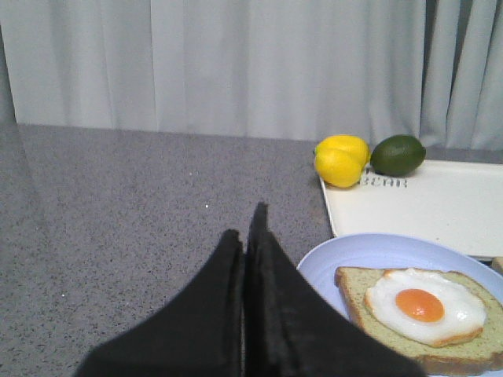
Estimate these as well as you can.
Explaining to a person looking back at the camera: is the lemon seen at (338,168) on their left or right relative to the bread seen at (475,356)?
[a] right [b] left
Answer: [a]
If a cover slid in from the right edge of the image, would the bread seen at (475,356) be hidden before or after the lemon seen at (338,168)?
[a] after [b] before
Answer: [b]
